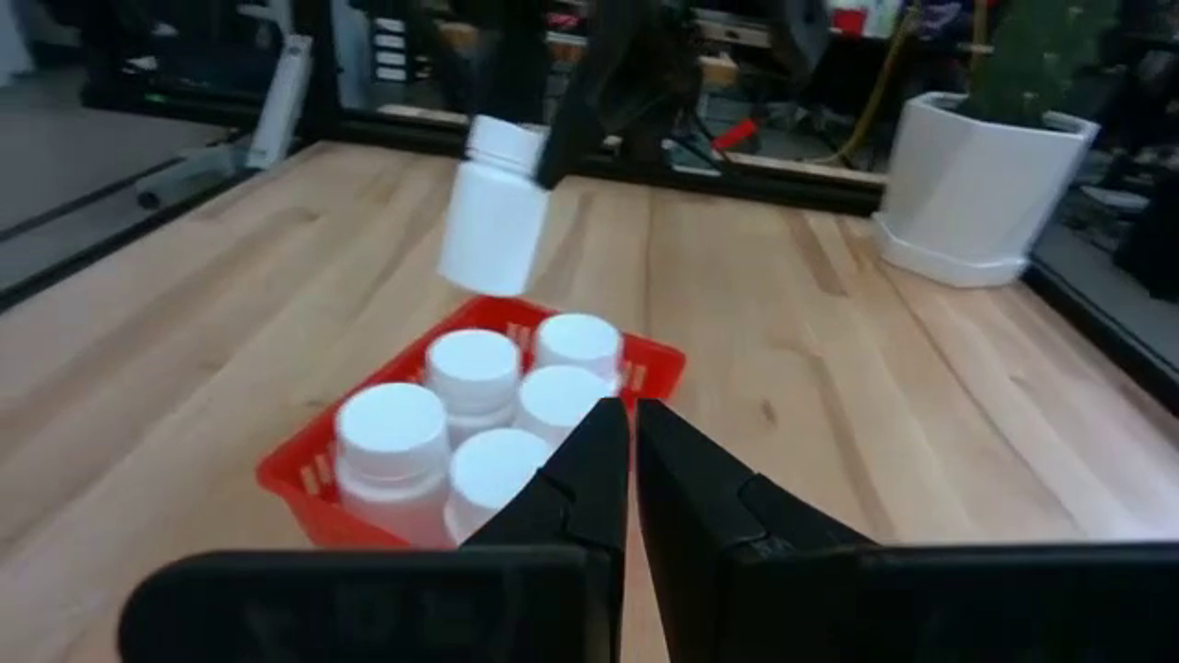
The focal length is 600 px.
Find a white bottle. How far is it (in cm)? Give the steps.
Location: (391, 420)
Endpoints: (392, 383), (392, 531)
Span in the image = 531 - 383 = 148 px
Actual span: about 5.1 cm
Depth = focal length * actual span / span in the image = 600 * 5.1 / 148 = 20.7 cm
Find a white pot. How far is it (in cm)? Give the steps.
Location: (980, 174)
Endpoints: (954, 284), (999, 126)
Span in the image = sqrt((999 - 954)^2 + (284 - 126)^2) = 164 px
Actual span: about 13.4 cm
Depth = focal length * actual span / span in the image = 600 * 13.4 / 164 = 49.0 cm
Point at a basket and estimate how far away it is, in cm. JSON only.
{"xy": [297, 470], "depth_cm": 20.7}
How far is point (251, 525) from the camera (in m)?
0.25
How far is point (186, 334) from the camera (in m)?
0.35
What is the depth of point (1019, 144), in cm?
45.3
